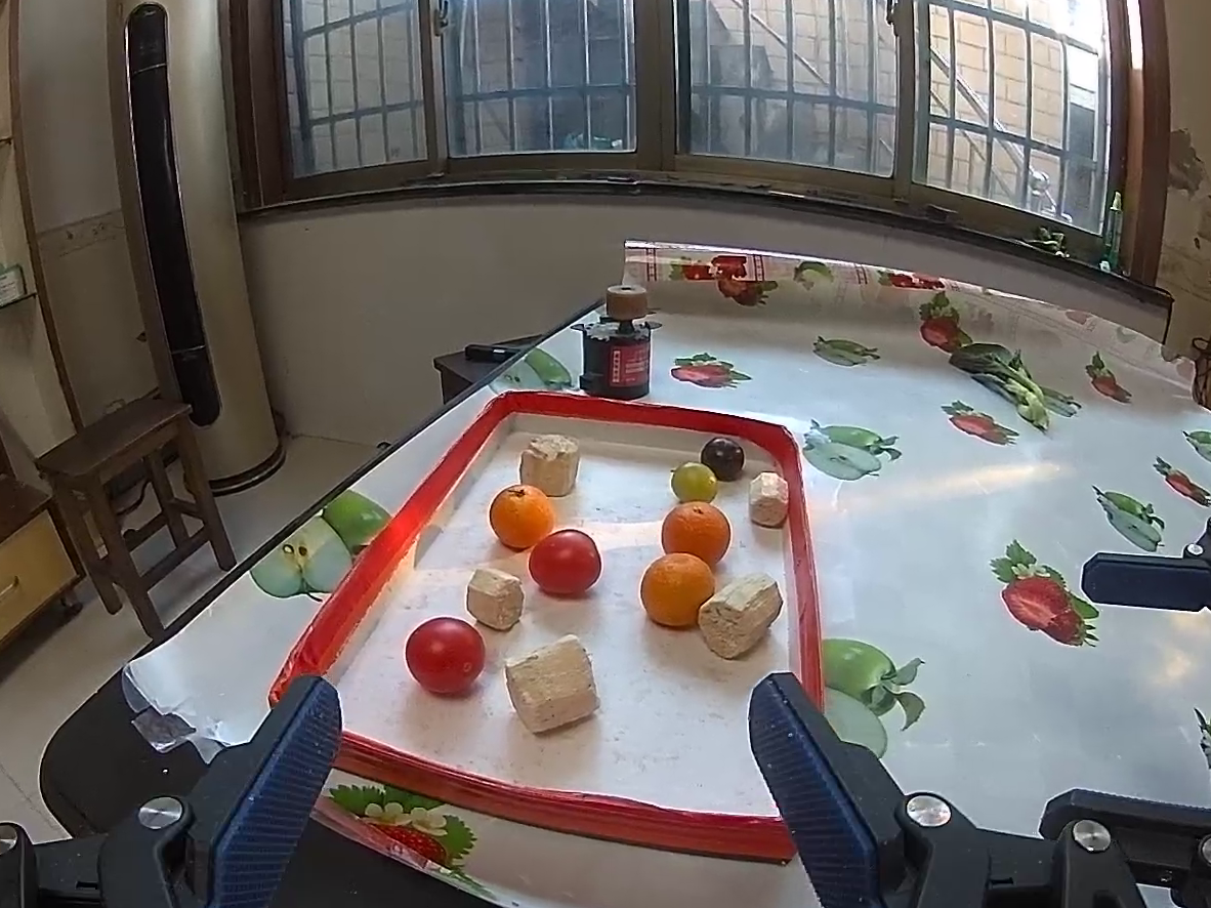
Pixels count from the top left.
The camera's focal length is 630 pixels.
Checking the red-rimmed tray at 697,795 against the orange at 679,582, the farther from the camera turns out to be the orange.
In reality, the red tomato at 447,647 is 3 cm wide.
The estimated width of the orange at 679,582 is 3 cm.
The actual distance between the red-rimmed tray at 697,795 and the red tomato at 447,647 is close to 11 cm.
